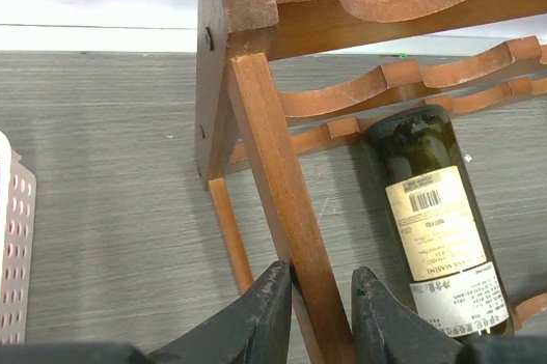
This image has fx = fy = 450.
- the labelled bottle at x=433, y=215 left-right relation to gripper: right
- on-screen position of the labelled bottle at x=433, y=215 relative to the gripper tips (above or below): above
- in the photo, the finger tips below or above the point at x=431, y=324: above
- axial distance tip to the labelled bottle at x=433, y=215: 5 inches
